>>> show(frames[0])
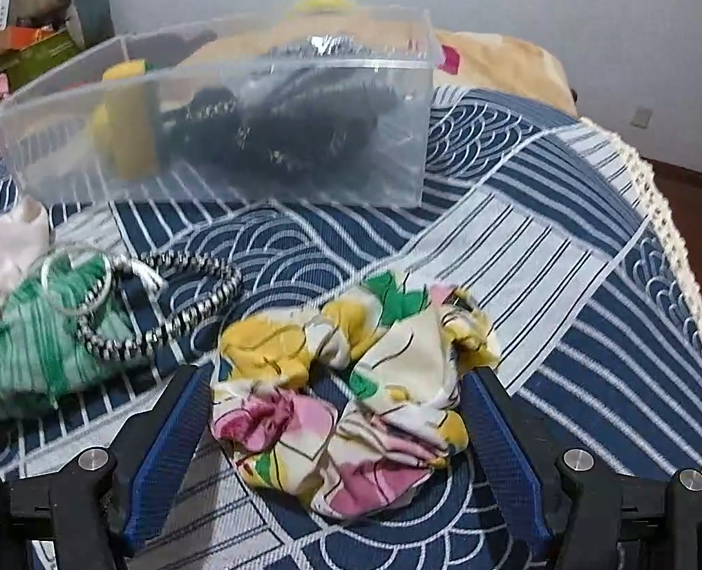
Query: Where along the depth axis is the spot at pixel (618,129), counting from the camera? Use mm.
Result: 1401 millimetres from the camera.
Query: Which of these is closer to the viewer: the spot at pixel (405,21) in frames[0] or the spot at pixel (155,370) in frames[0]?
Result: Looks like the spot at pixel (155,370) in frames[0].
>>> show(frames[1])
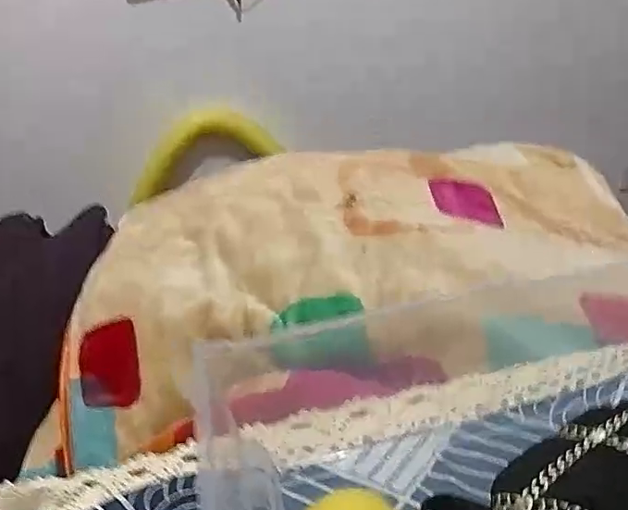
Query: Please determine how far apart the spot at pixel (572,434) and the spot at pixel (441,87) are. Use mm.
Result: It comes to 1349 millimetres.
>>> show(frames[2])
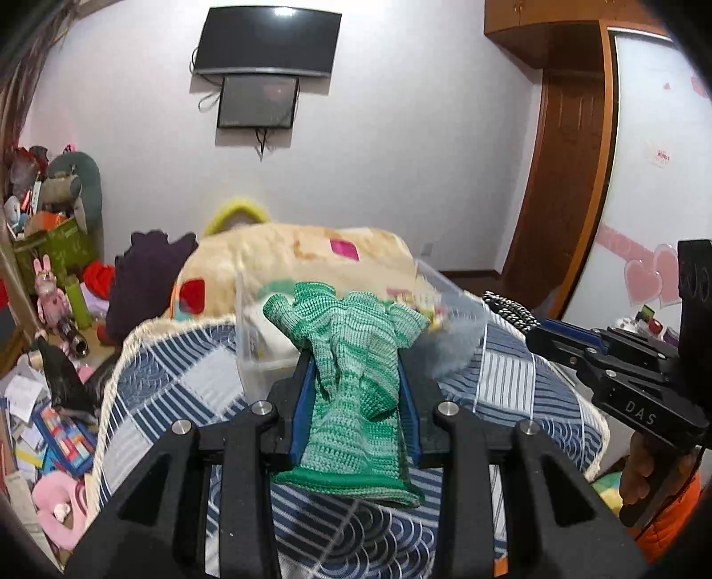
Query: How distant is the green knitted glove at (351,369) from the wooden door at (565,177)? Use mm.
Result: Approximately 2234 millimetres.
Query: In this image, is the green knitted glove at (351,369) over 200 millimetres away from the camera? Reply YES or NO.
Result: NO
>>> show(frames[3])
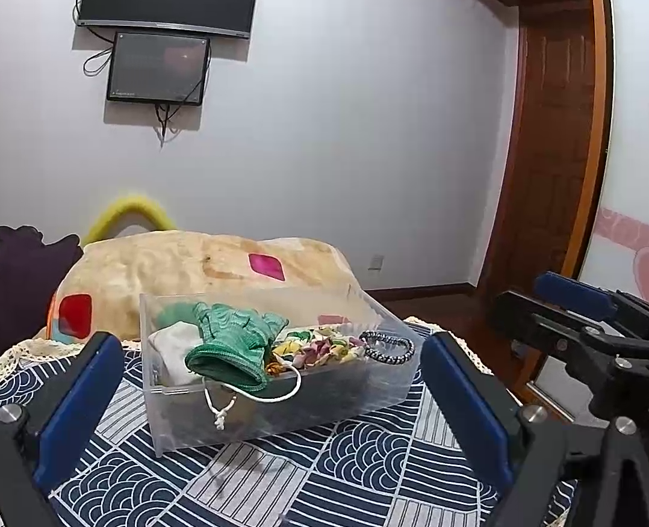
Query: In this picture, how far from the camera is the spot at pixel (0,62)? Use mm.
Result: I'd say 890 millimetres.
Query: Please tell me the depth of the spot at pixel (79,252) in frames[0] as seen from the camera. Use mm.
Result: The camera is 183 millimetres from the spot at pixel (79,252) in frames[0].
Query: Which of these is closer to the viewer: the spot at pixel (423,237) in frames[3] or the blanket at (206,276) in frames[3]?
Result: It looks like the blanket at (206,276) in frames[3] is nearer.
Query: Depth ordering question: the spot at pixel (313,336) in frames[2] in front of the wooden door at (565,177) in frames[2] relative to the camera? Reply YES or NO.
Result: YES
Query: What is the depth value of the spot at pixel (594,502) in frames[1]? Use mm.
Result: 163 millimetres, roughly.
